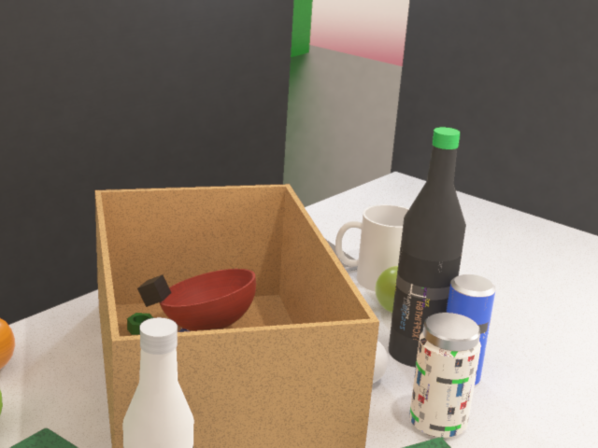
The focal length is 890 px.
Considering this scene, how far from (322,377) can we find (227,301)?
8.31 inches

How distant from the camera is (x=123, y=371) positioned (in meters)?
0.831

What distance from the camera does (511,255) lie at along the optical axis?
1.459m

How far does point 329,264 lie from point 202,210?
0.248 metres

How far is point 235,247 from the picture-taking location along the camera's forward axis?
1.227 meters

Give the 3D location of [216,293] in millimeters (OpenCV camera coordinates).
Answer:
(-109, 92, 1168)

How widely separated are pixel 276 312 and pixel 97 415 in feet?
1.048

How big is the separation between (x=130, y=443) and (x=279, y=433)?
20.4 cm

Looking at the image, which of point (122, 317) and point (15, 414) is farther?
point (122, 317)

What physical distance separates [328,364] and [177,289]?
0.331m

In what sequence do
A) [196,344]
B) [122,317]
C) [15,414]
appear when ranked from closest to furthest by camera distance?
[196,344], [15,414], [122,317]

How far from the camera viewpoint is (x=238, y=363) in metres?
0.859

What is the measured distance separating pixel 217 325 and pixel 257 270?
0.187 metres

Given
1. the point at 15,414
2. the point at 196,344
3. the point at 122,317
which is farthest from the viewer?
the point at 122,317

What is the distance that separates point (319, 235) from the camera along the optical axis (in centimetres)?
106.3

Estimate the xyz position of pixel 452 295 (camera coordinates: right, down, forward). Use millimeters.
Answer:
(182, 84, 1050)

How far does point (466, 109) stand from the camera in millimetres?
1656

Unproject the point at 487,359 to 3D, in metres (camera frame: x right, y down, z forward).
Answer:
(0.244, 0.176, 1.152)

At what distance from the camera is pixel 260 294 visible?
1.266m

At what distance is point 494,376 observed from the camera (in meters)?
1.116

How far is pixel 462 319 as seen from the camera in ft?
3.214
